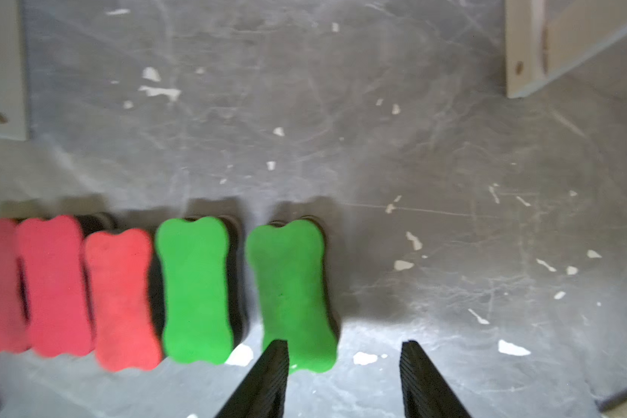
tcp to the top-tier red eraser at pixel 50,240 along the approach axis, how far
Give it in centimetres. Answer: About 5.0 centimetres
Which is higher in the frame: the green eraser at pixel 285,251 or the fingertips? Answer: The green eraser at pixel 285,251
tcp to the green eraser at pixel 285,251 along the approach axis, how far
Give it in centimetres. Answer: About 4.0 centimetres
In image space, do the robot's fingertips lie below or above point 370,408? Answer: Above
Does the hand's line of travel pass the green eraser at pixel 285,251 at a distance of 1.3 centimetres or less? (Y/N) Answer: N
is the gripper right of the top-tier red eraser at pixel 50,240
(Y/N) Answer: Y
